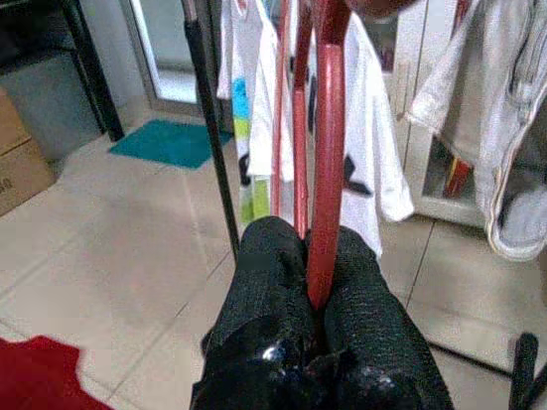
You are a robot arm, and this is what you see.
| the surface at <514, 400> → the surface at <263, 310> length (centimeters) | 104 |
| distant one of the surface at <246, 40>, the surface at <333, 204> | surface at <246, 40> |
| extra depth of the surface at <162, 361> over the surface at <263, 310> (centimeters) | 96 |
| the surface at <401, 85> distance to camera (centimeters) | 112 |
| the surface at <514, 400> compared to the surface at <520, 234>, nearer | surface at <520, 234> |
